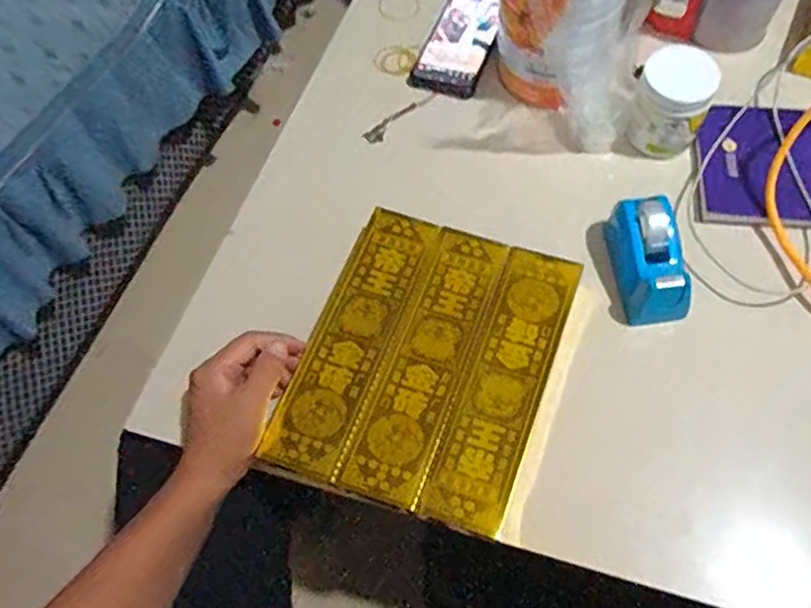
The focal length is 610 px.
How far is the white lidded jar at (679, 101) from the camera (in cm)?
60.0
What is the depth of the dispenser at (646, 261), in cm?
55.4
